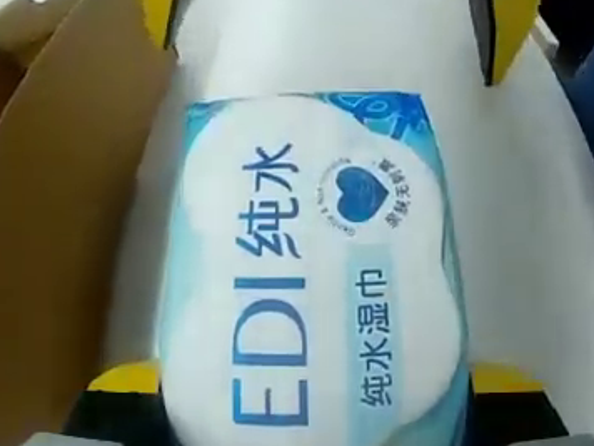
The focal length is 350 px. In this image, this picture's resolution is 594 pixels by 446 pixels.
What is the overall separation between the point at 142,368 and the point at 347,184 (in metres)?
0.082

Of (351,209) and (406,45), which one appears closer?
(351,209)

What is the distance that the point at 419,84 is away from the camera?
7.26 inches

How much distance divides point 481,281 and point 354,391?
9.3cm

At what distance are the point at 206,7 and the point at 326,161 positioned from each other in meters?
0.229

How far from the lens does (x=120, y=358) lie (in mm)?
142

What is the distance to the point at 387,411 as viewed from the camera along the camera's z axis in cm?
7.4

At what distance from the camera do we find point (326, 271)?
0.087 m

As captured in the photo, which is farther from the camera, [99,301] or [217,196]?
[99,301]

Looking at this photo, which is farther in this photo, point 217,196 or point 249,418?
point 217,196

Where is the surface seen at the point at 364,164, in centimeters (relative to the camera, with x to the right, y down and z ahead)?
(1.9, -1.7, 9.8)

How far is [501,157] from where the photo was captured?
0.160 metres

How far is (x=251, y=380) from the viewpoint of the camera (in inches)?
3.06

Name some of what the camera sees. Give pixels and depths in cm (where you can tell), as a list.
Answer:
- white table (523, 239): 14.2 cm
- shoe box (5, 239)

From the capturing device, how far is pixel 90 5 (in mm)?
116

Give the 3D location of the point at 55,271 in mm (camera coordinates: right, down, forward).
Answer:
(-96, 20, 116)

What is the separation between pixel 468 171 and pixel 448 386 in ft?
0.385

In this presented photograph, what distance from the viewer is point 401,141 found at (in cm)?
10.7
